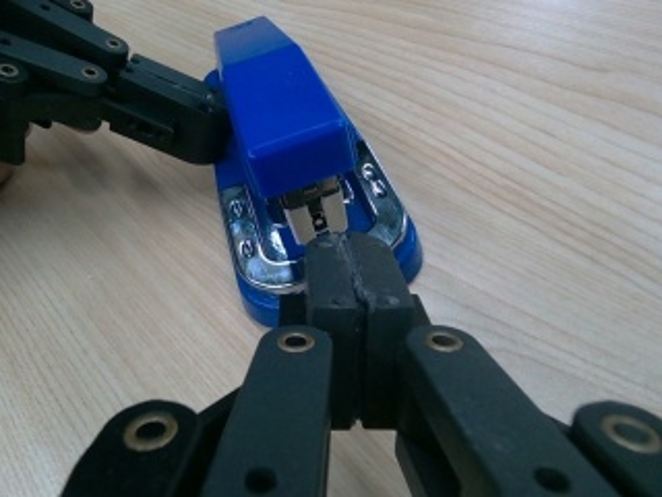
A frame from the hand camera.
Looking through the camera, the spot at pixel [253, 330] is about 0.137 m away.
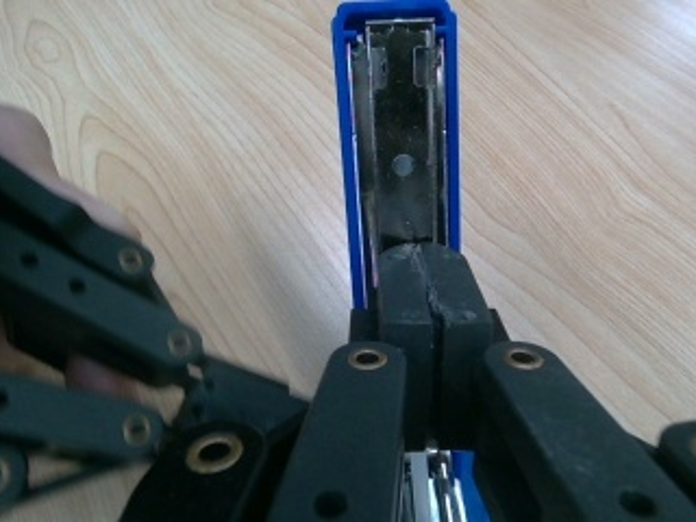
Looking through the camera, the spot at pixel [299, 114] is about 0.235 m away.
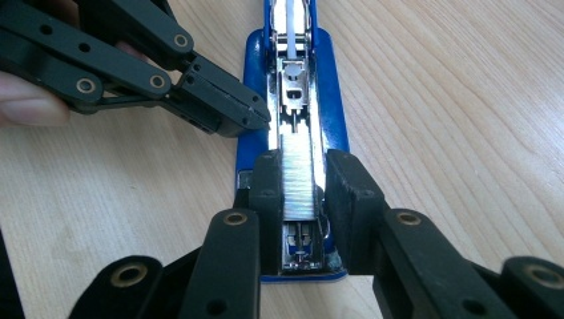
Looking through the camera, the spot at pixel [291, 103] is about 0.124 m away.
